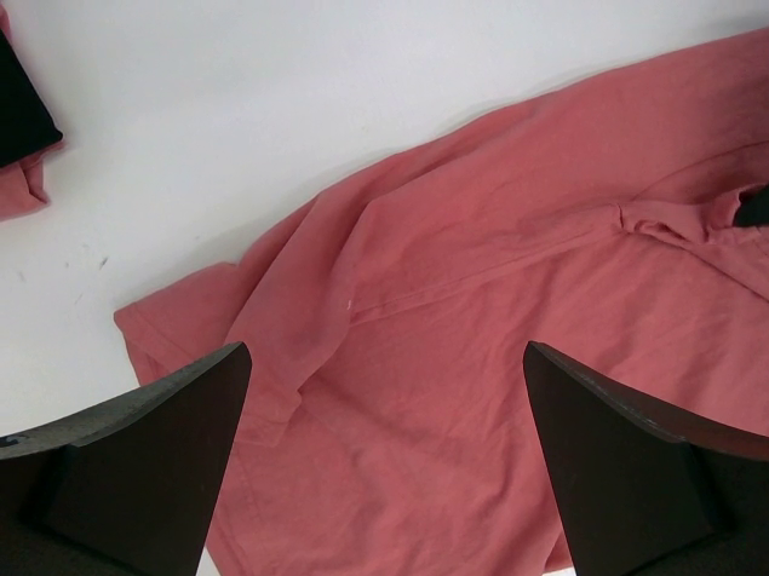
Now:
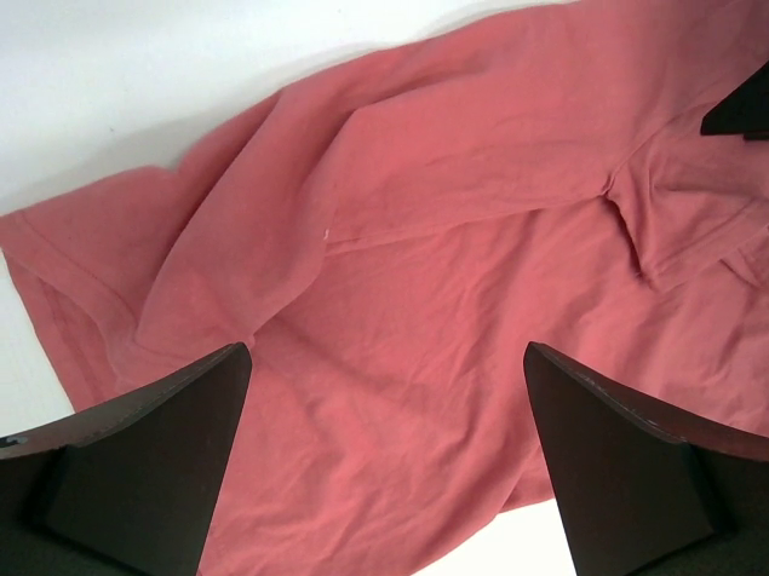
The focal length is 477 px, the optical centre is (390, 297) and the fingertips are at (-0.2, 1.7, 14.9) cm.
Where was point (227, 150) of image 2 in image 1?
[275, 246]
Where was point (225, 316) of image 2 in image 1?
[274, 377]
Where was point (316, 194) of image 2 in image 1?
[340, 271]
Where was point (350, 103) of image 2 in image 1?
[370, 197]
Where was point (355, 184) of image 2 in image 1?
[376, 260]
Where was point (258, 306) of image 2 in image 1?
[297, 368]
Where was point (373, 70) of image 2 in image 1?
[391, 169]
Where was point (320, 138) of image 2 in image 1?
[345, 228]
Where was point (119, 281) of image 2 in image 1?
[199, 352]
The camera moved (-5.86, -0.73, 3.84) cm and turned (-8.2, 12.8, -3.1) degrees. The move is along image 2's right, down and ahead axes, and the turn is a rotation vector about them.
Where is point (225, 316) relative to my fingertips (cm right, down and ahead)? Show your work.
In image 1: (274, 377)
Lens distortion: small
With the camera's turn undone = (274, 377) rotated by (8.2, -12.8, 3.1) degrees = (152, 302)
Shift in x = 152 − 225 = -73 px
Pixels from centre = 152 − 390 = -238 px
Depth = (focal length × move right − pixels from centre × move ahead) / shift = (477 × (-5.86) − (-238) × 3.84) / (-73) = (-2795.22 − (-913.92)) / (-73) = -1881.3 / (-73) = 25.8 cm
Right of the camera = (x − centre x) × depth / focal length = (225 − 390) × 25.8 / 477 = -8.9 cm
Down from the camera = (y − centre y) × depth / focal length = (316 − 297) × 25.8 / 477 = 1.0 cm
Offset = (right, down, depth) − fingertips = (-8.9, 1.0, 25.8) − (-0.2, 1.7, 14.9) = (-8.7, -0.7, 10.9) cm
Between the fingers? no
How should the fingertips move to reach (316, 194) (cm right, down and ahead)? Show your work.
In image 1: (340, 271)
Lens distortion: small
With the camera's turn undone = (340, 271) rotated by (8.2, -12.8, 3.1) degrees = (229, 192)
Shift in x = 229 − 316 = -87 px
Pixels from centre = 229 − 390 = -161 px
Depth = (focal length × move right − pixels from centre × move ahead) / shift = (477 × (-5.86) − (-161) × 3.84) / (-87) = (-2795.22 − (-618.24)) / (-87) = -2176.98 / (-87) = 25.0 cm
Right of the camera = (x − centre x) × depth / focal length = (316 − 390) × 25.0 / 477 = -3.9 cm
Down from the camera = (y − centre y) × depth / focal length = (194 − 297) × 25.0 / 477 = -5.4 cm
Offset = (right, down, depth) − fingertips = (-3.9, -5.4, 25.0) − (-0.2, 1.7, 14.9) = (-3.7, -7.1, 10.1) cm
Between the fingers? no
